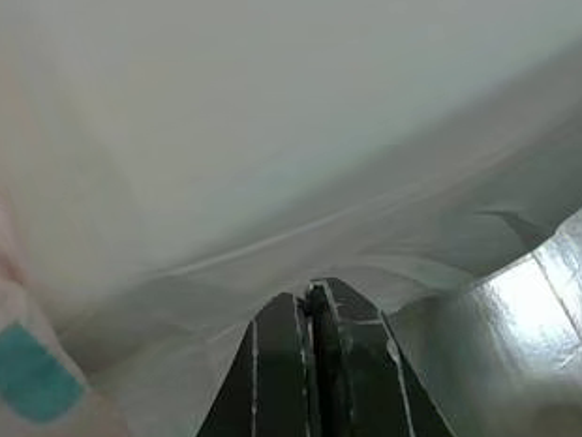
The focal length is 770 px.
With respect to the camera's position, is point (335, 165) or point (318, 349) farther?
point (335, 165)

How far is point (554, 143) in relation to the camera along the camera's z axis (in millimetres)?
311

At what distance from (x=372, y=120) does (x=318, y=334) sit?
0.590 feet

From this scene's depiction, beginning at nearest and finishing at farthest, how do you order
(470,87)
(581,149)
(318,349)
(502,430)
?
1. (318,349)
2. (470,87)
3. (581,149)
4. (502,430)

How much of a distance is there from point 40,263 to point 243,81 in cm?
9.6

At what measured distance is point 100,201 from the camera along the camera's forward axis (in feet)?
0.878

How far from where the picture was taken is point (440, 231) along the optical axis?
1.138 feet

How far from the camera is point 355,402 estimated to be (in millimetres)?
78

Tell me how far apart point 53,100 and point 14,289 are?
7.6 cm

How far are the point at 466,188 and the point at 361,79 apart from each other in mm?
74

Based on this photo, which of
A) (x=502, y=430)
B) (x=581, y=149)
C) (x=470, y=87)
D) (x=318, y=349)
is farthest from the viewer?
(x=502, y=430)

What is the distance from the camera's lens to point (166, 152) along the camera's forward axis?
0.881ft

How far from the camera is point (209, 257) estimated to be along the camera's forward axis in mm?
271

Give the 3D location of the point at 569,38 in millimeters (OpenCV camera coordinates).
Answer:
(95, -61, 264)

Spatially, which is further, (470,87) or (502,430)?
(502,430)

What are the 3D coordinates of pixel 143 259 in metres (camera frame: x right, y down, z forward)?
(-0.052, 0.015, 0.266)

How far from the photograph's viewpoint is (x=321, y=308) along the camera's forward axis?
97 millimetres

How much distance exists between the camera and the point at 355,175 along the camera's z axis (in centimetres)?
27.1

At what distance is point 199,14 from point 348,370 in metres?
0.218

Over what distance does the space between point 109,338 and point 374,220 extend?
0.372 ft

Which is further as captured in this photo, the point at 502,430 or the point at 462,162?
the point at 502,430

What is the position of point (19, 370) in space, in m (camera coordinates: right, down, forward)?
(-0.083, 0.047, 0.229)

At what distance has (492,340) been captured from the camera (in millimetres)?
672
